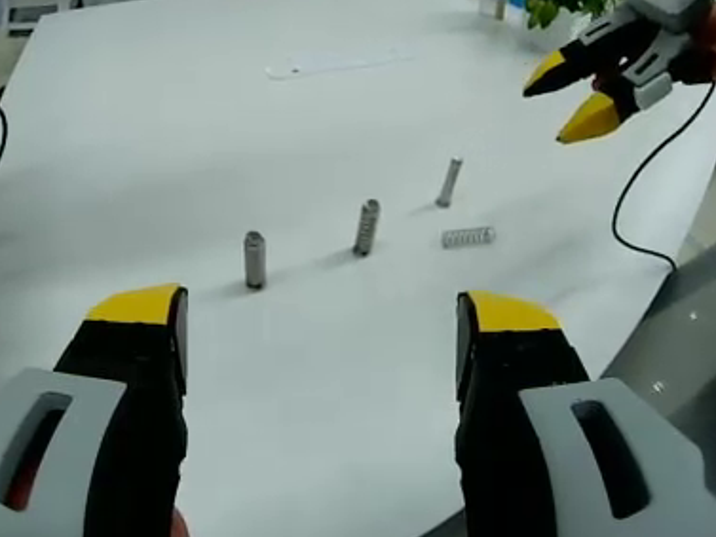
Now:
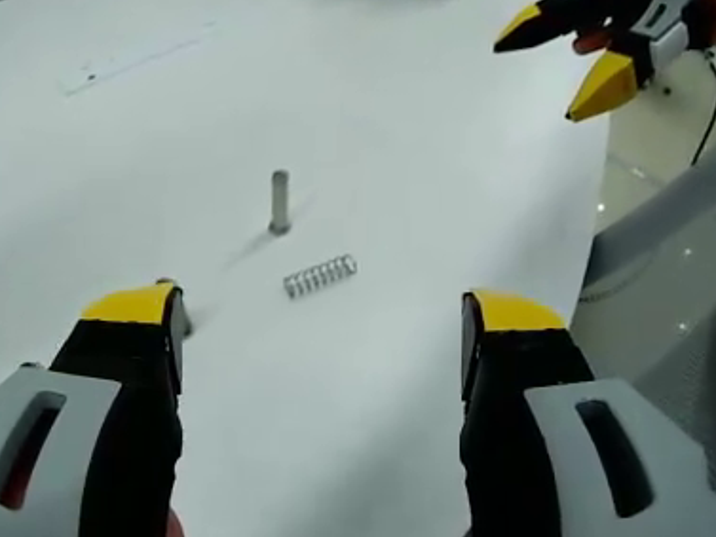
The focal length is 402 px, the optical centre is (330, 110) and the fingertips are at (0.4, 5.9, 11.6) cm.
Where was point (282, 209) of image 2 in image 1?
[449, 189]
